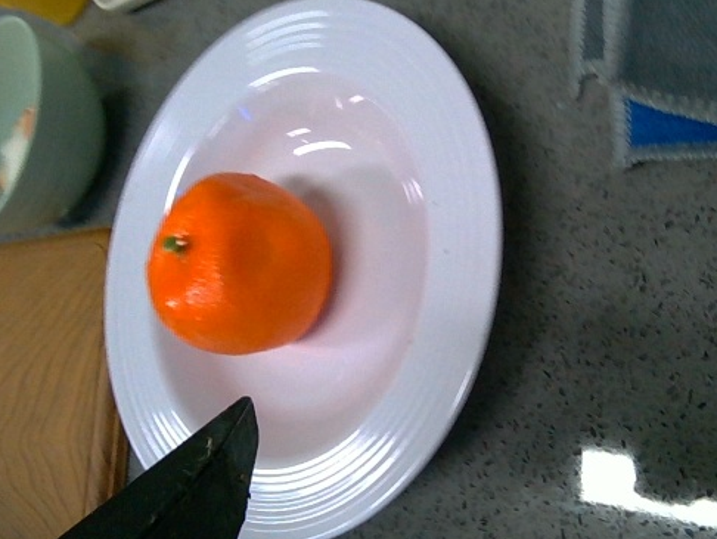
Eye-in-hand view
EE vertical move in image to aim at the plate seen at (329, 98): Up.
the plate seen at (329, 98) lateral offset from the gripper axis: 5.5 cm left.
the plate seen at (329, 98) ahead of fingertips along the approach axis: 18.1 cm.
